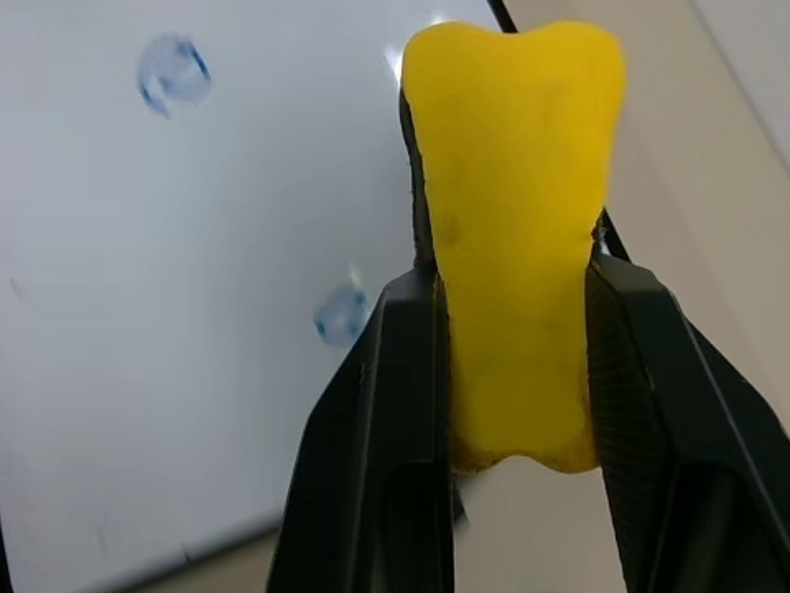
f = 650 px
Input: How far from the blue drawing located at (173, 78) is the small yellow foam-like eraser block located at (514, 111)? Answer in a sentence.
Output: Measured in 3D, the distance from the small yellow foam-like eraser block located at (514, 111) to the blue drawing located at (173, 78) is 15.2 centimeters.
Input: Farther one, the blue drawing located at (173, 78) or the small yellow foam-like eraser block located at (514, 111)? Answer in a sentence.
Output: For the blue drawing located at (173, 78) versus the small yellow foam-like eraser block located at (514, 111), the deeper object is the blue drawing.
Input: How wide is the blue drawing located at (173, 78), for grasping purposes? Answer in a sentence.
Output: The real width of the blue drawing located at (173, 78) is roughly 2.2 centimeters.
